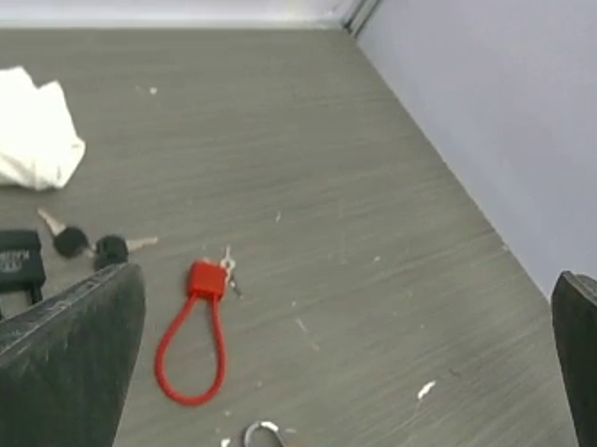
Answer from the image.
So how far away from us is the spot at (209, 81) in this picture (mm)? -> 882 mm.
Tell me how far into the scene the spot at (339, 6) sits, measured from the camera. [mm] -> 1110 mm.
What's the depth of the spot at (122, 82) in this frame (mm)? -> 811 mm.
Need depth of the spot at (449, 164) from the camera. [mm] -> 1022 mm.
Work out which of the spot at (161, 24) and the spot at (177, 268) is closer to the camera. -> The spot at (177, 268).
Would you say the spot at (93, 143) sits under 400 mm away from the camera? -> No.
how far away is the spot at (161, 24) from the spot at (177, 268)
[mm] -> 375 mm.
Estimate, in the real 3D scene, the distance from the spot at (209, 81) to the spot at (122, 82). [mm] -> 116 mm.
